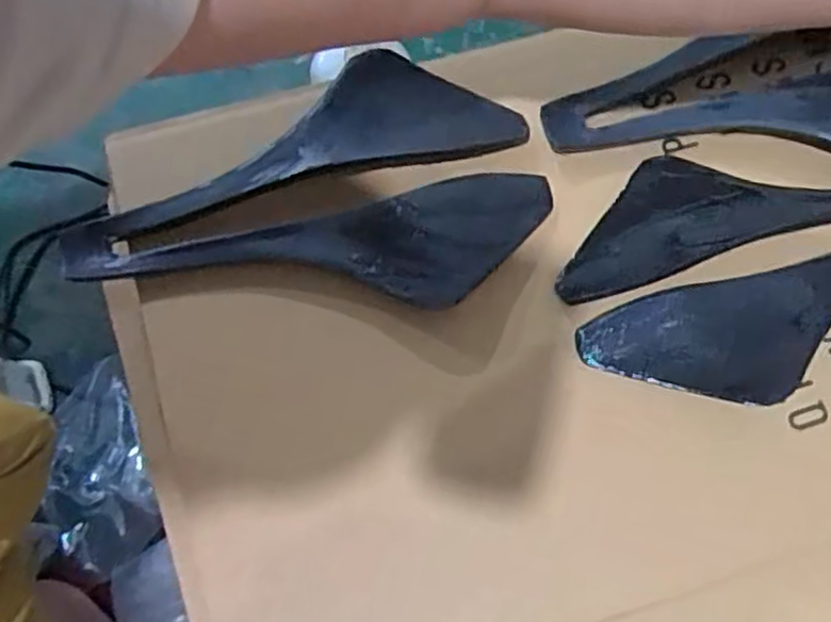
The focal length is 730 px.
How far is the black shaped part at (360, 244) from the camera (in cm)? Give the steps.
Endpoints: (64, 272), (551, 210)
True size ~ 23.8 cm
Apparent size = sqrt((551 - 64)**2 + (272 - 210)**2) = 491 px
Depth = focal length * true size / apparent size = 730 * 23.8 / 491 = 35.4 cm
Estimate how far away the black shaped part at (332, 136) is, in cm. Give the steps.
Endpoints: (96, 227), (528, 124)
True size ~ 22.4 cm
Apparent size = sqrt((528 - 96)**2 + (227 - 124)**2) = 444 px
Depth = focal length * true size / apparent size = 730 * 22.4 / 444 = 36.8 cm
